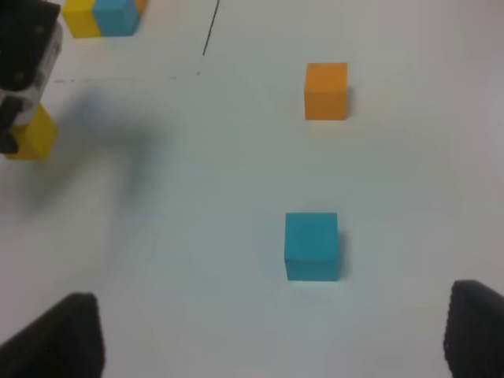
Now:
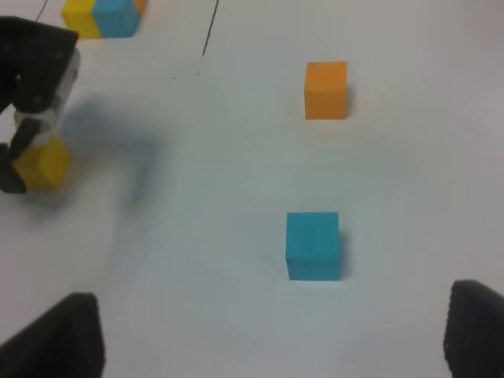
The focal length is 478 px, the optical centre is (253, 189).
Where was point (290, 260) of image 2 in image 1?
[288, 260]
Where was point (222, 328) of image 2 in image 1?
[219, 328]
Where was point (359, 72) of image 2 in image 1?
[359, 74]
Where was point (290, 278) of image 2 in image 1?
[289, 278]
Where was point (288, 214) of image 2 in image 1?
[287, 215]
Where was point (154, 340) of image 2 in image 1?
[151, 340]
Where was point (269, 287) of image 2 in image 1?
[267, 287]
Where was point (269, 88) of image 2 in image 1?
[269, 88]
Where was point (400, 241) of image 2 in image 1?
[399, 242]
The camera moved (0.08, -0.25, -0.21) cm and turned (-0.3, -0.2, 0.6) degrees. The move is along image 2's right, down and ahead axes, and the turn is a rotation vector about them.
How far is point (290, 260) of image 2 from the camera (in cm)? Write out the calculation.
Same point in image 1: (288, 260)
Lens distortion: small
Without the rotation = (288, 260) rotated by (0.3, 0.2, -0.6) degrees = (290, 257)
Shift in y = 257 - 260 = -3 px, too small to triangulate
Estimated depth ≈ 35.7 cm
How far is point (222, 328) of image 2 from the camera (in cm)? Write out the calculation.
Same point in image 1: (219, 328)
Lens distortion: small
Without the rotation = (219, 328) rotated by (0.3, 0.2, -0.6) degrees = (222, 326)
Shift in y = 326 - 328 = -2 px, too small to triangulate
Estimated depth ≈ 36.3 cm
